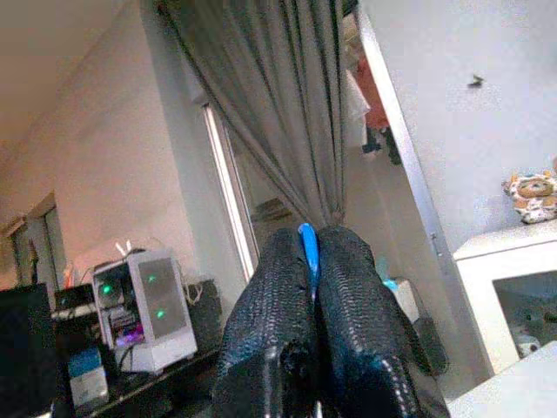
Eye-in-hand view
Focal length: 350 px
### depth from camera for the spot at [437, 225]
Report lengths in meters. Format: JSON
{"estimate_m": 1.29}

### Looking at this photo, what's the depth of the spot at [305, 29] in meters? Format: JSON
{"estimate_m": 1.37}

### Which one is more distant from the lens: the spot at [291, 184] or the spot at [498, 205]? Format: JSON
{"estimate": "spot at [291, 184]"}

### depth of the spot at [392, 121]
Report lengths in meters. Format: JSON
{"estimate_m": 1.37}

